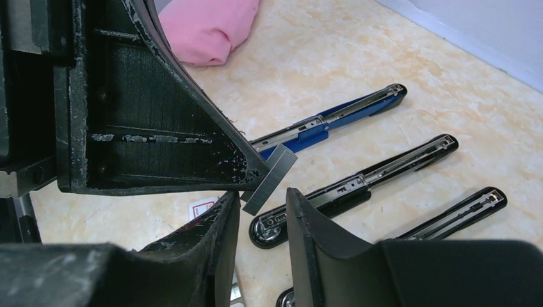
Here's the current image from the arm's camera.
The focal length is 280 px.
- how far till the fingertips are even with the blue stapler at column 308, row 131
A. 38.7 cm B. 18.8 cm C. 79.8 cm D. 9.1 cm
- B
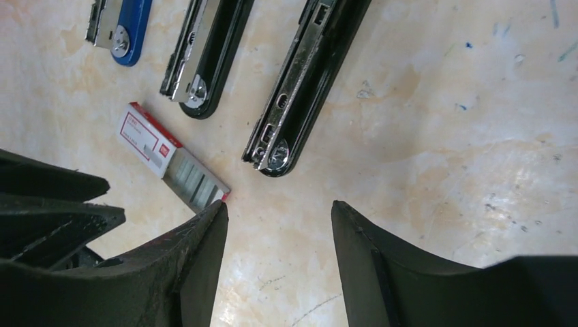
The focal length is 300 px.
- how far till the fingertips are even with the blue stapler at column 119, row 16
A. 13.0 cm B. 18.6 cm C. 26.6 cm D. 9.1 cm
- B
